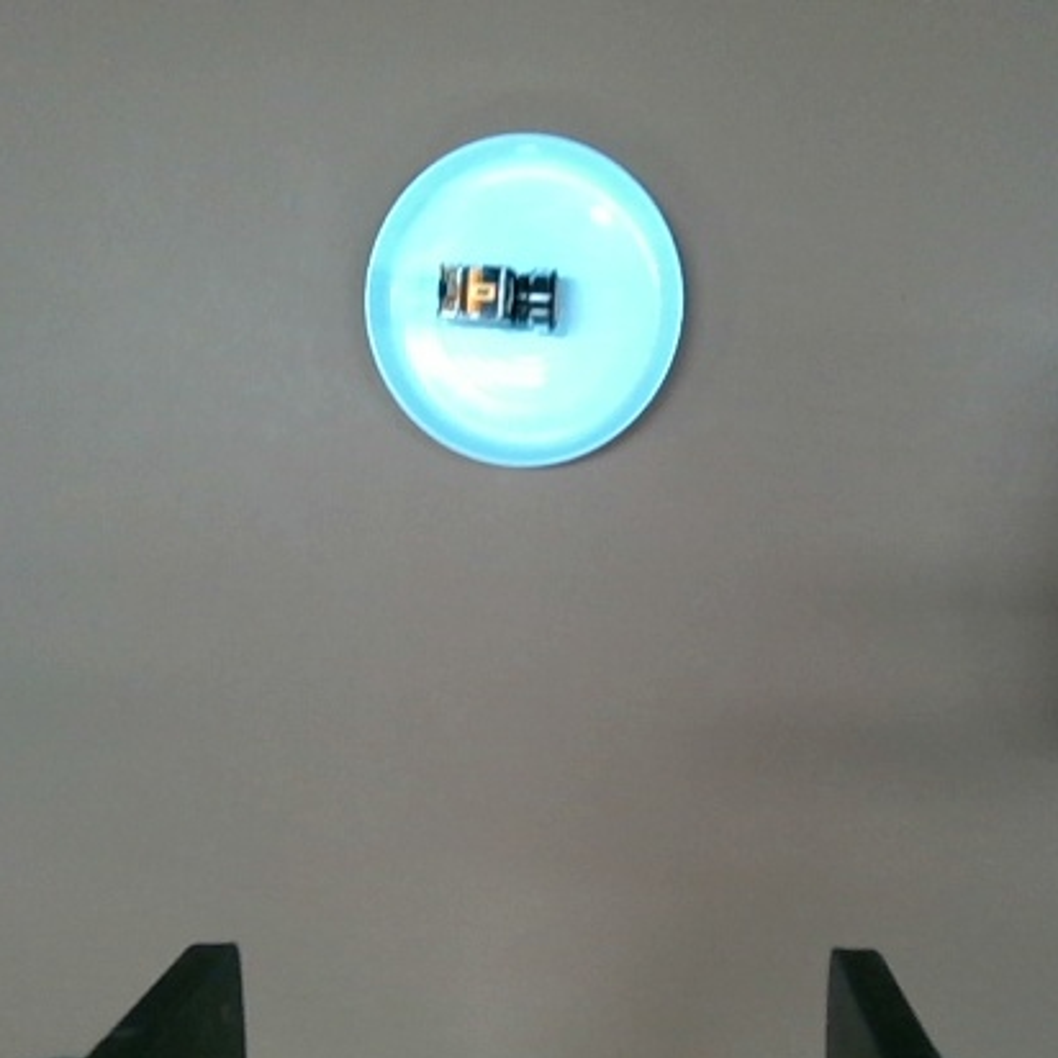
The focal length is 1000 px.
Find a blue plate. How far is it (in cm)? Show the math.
Pixel: (525, 204)
Edges: (523, 134), (523, 466)
Apparent size = 466 - 134 = 332 px
True size ≈ 18.6 cm
Depth = focal length × true size / apparent size = 1000 × 18.6 / 332 = 56.0 cm
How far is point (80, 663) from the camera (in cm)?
64.9
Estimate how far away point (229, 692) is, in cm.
64.5
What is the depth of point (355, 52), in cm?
57.4
